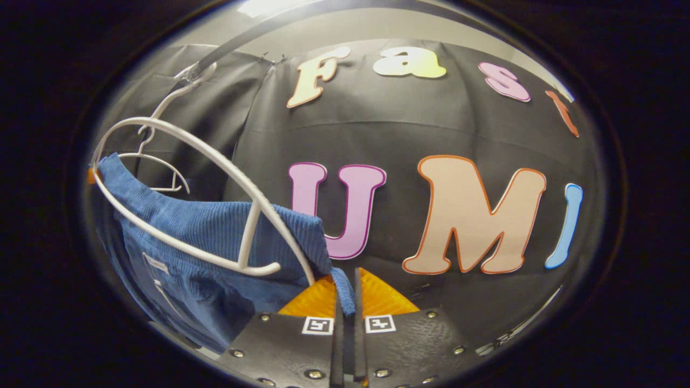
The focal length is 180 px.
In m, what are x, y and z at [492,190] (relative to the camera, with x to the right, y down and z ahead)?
(0.321, -0.019, 0.275)

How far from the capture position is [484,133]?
288 millimetres

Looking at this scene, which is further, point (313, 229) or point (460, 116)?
point (460, 116)

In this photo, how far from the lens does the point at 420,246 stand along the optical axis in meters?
0.343

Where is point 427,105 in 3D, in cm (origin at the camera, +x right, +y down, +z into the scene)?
(21.3, -27.5, 35.4)

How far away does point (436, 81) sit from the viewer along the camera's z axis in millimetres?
347

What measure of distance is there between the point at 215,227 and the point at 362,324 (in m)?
0.128

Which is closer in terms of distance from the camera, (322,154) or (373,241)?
(373,241)

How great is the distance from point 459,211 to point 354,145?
311mm

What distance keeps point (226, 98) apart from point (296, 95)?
366 mm

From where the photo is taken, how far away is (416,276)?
355 mm

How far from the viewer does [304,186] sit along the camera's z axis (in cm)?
50.8

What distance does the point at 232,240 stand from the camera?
11.1 cm

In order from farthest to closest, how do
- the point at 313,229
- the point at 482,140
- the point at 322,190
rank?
1. the point at 322,190
2. the point at 482,140
3. the point at 313,229

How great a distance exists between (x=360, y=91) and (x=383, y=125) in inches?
7.11

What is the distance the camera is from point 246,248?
0.350 feet

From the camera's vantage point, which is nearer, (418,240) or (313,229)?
(313,229)

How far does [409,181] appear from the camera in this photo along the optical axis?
1.190 ft

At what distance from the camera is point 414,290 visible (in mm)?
355

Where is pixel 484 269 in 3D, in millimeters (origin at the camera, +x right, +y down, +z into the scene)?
(330, 193, 277)

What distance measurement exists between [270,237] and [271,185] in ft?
1.652

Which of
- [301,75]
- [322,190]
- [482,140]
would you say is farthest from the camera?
[301,75]

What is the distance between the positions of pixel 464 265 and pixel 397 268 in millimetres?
167
